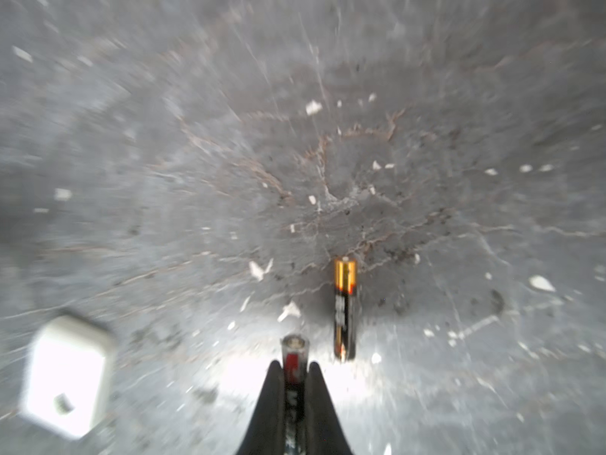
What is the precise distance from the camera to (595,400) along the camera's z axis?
11.4 centimetres

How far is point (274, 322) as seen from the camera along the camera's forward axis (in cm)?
12.7

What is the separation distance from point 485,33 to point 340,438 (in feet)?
0.48

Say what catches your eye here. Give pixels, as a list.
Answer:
- battery (294, 349)

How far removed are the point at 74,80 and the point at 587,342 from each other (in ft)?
0.88

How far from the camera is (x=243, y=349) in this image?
0.13 metres

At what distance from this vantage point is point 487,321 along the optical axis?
11.6 centimetres

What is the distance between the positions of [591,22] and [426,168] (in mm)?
78

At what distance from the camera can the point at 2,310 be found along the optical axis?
0.14 meters

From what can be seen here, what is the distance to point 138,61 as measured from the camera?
0.12 m

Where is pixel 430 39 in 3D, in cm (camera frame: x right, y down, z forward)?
(5.4, -7.5, 10.9)

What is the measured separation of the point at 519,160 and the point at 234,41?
0.443 ft

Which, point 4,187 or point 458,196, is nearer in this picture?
point 458,196

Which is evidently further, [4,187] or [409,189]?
[4,187]

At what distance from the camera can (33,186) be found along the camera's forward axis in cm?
13.5

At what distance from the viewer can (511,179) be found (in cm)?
11.0

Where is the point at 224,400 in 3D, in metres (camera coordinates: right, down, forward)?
(-0.042, 0.086, 0.133)
